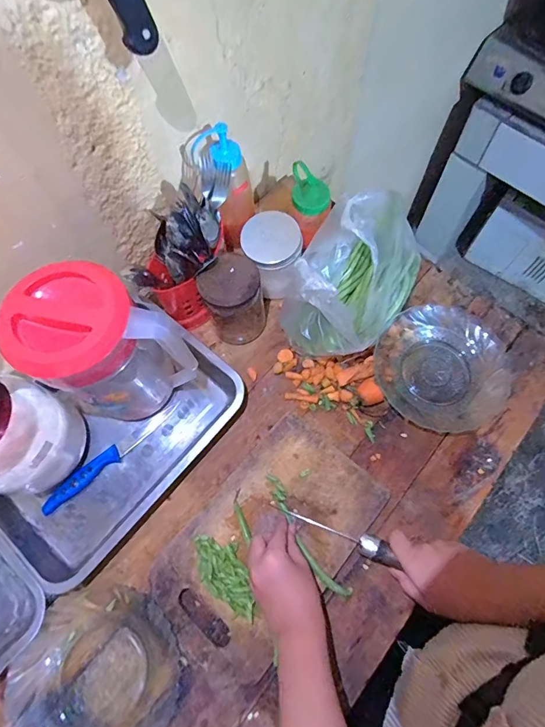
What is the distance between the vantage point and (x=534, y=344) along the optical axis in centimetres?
61.3

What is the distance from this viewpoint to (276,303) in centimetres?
66.2

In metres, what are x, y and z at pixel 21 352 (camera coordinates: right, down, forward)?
(-0.237, -0.011, 0.392)

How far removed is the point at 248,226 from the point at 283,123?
8.82 inches

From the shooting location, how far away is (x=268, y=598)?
1.393 feet

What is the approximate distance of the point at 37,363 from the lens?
0.391 metres

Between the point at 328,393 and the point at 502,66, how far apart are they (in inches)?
39.47

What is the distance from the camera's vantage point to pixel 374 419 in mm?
580

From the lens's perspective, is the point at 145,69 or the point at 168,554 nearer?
the point at 145,69

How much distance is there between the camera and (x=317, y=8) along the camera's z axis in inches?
22.22

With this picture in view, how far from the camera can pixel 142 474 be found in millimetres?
570

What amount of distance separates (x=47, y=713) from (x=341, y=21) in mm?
990

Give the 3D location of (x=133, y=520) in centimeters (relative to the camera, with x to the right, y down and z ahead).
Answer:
(-17.5, 19.7, 52.2)

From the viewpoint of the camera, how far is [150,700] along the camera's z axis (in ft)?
1.539

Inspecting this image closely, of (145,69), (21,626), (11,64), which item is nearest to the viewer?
(11,64)

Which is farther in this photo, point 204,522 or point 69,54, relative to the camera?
point 204,522

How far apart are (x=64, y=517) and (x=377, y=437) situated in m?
0.437

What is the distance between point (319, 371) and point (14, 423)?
40.6 cm

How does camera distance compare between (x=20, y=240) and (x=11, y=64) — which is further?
(x=20, y=240)

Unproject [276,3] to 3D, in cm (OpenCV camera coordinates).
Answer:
(0.6, -45.9, 50.8)

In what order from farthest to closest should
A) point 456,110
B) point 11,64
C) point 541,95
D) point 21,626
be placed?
point 456,110, point 541,95, point 21,626, point 11,64

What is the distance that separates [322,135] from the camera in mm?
774

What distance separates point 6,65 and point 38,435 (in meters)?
0.383
